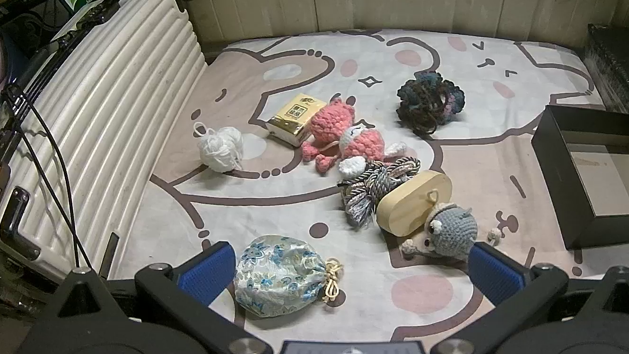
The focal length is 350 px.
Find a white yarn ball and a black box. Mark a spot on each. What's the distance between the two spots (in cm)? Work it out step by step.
White yarn ball: at (222, 149), depth ≈ 42.0 cm
Black box: at (613, 183), depth ≈ 40.6 cm
Difference in the image plane ≈ 53.8 cm
Depth difference = 42.0 - 40.6 = 1.4 cm
Straight-line distance = √(difference in the image plane² + depth difference²) = √(53.8² + 1.4²) = 53.8 cm
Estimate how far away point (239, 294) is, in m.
0.32
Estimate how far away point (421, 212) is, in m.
0.37
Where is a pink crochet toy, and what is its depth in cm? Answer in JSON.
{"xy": [335, 117], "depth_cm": 44.2}
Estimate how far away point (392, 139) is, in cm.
47.3
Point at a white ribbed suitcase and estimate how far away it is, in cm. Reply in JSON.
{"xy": [109, 106], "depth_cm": 38.2}
